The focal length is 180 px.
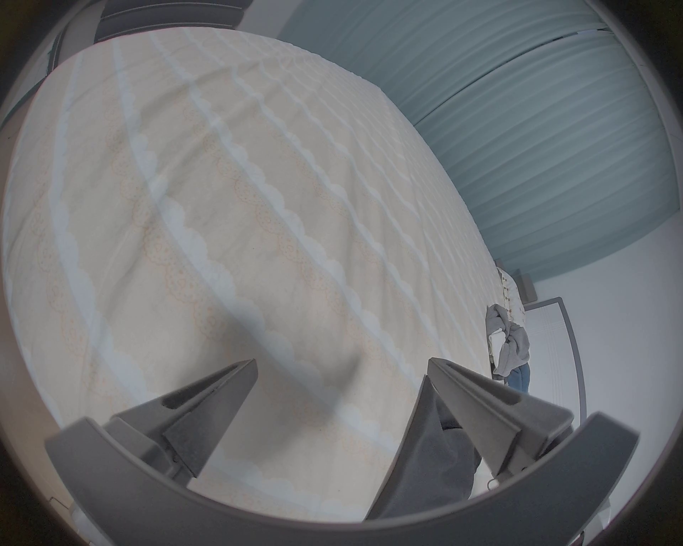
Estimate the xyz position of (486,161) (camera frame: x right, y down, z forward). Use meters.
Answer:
(1.036, -0.796, 0.964)

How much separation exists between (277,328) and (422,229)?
0.299 metres

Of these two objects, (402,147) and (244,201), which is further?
(402,147)

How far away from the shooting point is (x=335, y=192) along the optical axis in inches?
7.70

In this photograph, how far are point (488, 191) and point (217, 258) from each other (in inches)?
64.88

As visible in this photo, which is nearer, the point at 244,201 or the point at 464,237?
the point at 244,201

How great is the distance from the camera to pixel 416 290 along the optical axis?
0.236 metres

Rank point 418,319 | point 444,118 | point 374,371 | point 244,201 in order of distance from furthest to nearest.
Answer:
point 444,118, point 418,319, point 374,371, point 244,201

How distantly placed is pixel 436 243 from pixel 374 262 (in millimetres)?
218

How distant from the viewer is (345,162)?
9.00 inches

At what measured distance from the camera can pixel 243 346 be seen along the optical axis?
0.321ft

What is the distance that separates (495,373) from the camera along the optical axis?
386 mm

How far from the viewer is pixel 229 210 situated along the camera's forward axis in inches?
4.61

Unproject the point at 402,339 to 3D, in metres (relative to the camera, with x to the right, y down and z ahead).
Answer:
(0.068, 0.072, 0.190)

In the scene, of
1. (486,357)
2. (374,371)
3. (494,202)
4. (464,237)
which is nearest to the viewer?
(374,371)

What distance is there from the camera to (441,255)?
0.342m

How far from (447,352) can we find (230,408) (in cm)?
29.2

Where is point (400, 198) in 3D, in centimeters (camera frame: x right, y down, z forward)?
(10.3, -12.8, 29.5)

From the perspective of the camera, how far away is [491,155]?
923 mm

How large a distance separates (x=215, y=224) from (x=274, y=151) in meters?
0.106

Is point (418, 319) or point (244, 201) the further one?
point (418, 319)

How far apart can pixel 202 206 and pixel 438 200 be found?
0.573 meters

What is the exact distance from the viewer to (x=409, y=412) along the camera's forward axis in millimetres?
164
